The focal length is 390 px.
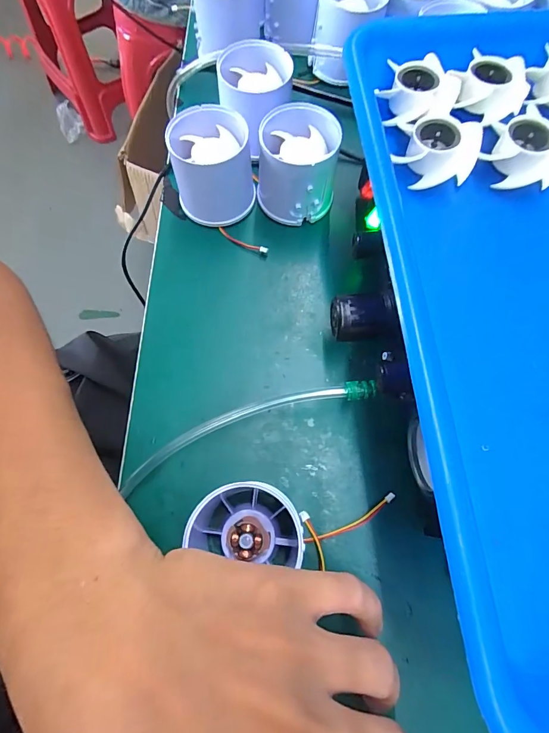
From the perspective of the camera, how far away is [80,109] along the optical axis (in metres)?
1.266

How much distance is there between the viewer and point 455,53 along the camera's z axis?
0.231 metres

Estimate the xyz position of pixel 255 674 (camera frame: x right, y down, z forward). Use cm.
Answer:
(-0.6, 9.6, 12.1)

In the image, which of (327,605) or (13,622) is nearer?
(13,622)

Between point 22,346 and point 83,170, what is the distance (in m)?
1.590

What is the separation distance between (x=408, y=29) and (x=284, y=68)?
0.317 feet

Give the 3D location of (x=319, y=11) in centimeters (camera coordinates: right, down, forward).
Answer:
(3.4, -27.2, 29.5)

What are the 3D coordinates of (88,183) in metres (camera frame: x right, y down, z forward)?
(-0.727, -0.715, 1.504)

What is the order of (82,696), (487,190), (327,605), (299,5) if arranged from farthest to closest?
(299,5), (487,190), (327,605), (82,696)

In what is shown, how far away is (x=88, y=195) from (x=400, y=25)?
163.0cm

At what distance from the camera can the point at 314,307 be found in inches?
10.18

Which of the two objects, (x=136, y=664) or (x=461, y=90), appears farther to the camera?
(x=461, y=90)

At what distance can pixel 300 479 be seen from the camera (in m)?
0.222

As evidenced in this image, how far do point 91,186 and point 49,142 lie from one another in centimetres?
19.5

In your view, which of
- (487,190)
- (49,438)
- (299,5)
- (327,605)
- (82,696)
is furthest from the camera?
(299,5)

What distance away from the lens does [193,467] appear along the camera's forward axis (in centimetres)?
22.3

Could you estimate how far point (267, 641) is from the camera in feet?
0.420

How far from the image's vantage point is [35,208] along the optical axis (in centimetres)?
162.9

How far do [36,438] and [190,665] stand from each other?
0.358 ft

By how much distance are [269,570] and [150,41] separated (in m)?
1.055

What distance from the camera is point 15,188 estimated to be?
1.602 meters

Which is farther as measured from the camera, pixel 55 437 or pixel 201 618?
pixel 55 437

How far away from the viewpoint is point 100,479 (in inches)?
6.62
